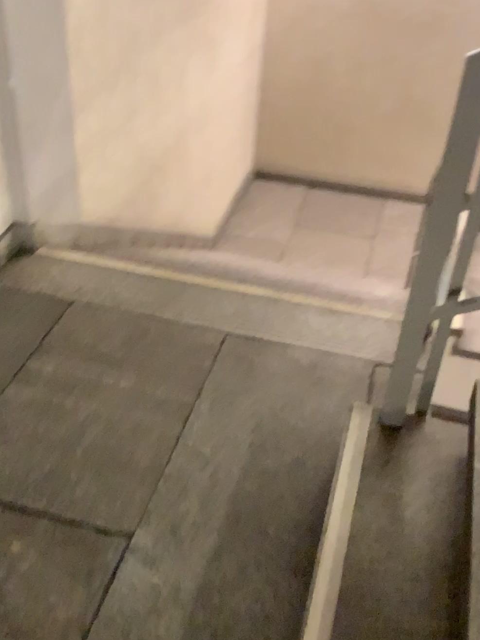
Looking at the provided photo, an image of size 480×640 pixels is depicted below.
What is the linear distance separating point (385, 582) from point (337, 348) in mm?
986

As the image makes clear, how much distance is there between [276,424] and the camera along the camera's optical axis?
2222 millimetres

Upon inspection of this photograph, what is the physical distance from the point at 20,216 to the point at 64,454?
1174 mm

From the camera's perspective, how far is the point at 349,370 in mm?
2455

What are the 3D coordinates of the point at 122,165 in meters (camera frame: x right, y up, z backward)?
(-0.62, 0.81, -4.03)

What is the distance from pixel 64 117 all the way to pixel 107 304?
0.78 m

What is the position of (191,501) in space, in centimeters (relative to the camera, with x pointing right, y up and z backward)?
(-12, -47, -197)

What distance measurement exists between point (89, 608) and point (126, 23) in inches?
111

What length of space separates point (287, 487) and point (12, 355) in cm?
98

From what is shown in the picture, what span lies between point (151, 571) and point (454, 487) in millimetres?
746

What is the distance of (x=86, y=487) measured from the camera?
1994 millimetres

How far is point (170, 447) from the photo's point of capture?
2.13 meters

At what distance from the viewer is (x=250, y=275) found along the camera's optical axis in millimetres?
2923

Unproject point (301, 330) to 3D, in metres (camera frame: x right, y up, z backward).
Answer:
(0.20, -0.03, -2.56)

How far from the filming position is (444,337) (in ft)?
6.32

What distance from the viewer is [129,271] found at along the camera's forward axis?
9.24 feet

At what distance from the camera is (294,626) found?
1.70 m

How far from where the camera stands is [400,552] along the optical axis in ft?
5.56
